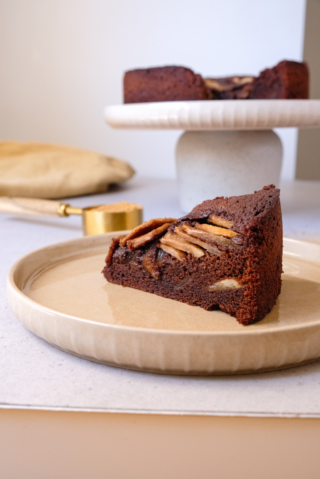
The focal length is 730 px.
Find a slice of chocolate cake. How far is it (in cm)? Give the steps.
Pixel: (207, 255)
Opposite edges: (104, 268), (281, 248)
Span in the image = sqrt((281 - 104)^2 + (268 - 248)^2) = 178 px
Physical span ≈ 11.3 cm
Depth = focal length * physical span / span in the image = 730 * 11.3 / 178 = 46.3 cm
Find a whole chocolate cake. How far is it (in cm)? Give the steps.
Pixel: (215, 87)
Opposite edges: (123, 85), (307, 81)
Span in the image = sqrt((307 - 123)^2 + (85 - 81)^2) = 184 px
Physical span ≈ 18.1 cm
Depth = focal length * physical span / span in the image = 730 * 18.1 / 184 = 71.8 cm
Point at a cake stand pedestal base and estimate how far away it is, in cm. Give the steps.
Pixel: (225, 164)
Opposite edges: (177, 175), (281, 152)
Span in the image = sqrt((281 - 177)^2 + (175 - 152)^2) = 107 px
Physical span ≈ 10.2 cm
Depth = focal length * physical span / span in the image = 730 * 10.2 / 107 = 69.6 cm
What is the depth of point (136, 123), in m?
0.66
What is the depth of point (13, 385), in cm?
41.1
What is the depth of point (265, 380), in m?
0.41
